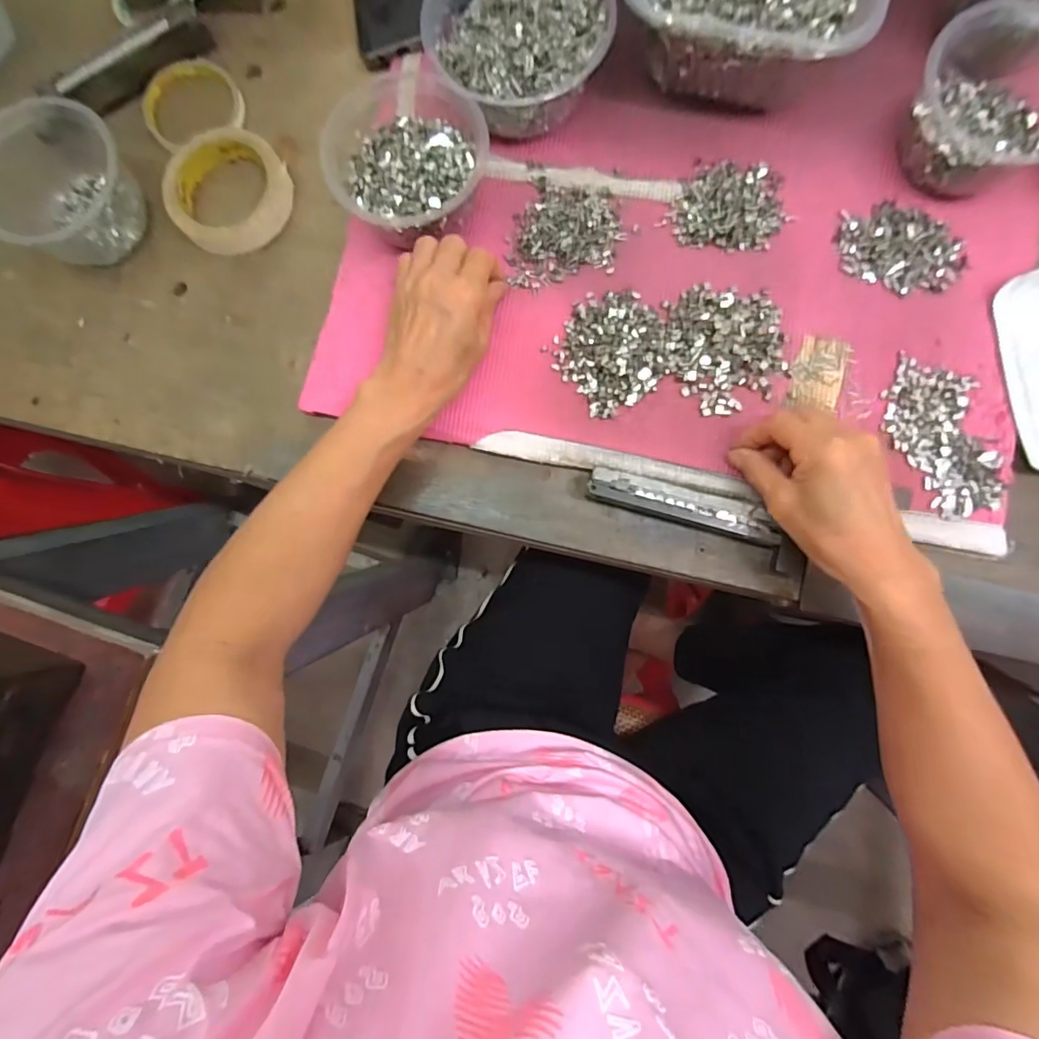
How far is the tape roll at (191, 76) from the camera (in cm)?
44.7
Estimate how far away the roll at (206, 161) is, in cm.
42.3
